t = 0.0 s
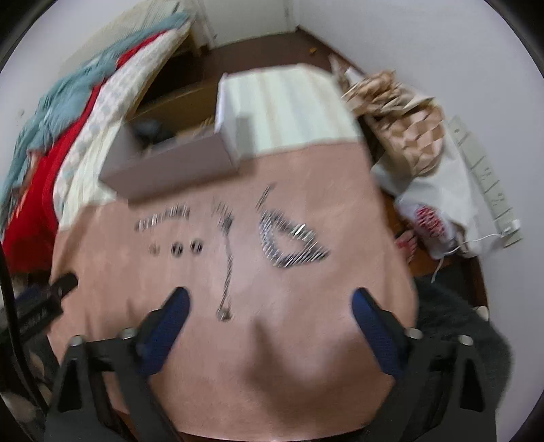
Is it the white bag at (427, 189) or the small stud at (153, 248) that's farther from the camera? the white bag
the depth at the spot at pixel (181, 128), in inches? around 11.0 inches
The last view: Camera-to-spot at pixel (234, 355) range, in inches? around 6.6 inches
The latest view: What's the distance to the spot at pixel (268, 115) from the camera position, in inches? around 10.5 inches
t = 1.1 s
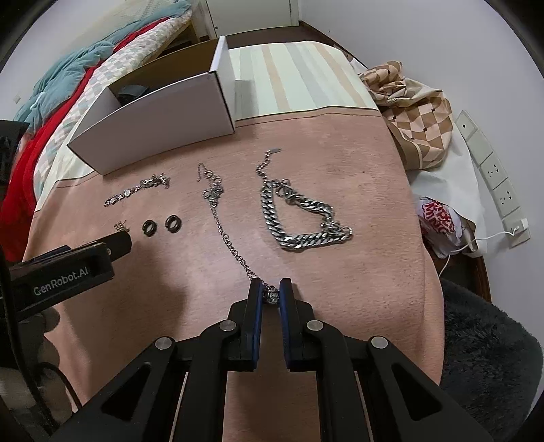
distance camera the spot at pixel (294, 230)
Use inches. around 5.5 inches
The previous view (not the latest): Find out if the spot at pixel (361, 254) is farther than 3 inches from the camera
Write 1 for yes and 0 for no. 1
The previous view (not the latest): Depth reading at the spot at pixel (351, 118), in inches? around 9.8 inches
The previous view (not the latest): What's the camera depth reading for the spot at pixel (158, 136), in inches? around 9.4 inches
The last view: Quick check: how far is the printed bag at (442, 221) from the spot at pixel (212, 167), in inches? around 20.6 inches
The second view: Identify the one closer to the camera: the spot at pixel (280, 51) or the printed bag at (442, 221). the spot at pixel (280, 51)
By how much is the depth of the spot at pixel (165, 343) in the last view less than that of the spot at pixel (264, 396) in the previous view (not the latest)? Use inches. 3.4 inches
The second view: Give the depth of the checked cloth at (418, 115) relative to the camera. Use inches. around 17.4 inches
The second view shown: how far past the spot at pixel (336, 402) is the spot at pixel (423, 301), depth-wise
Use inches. around 2.9 inches
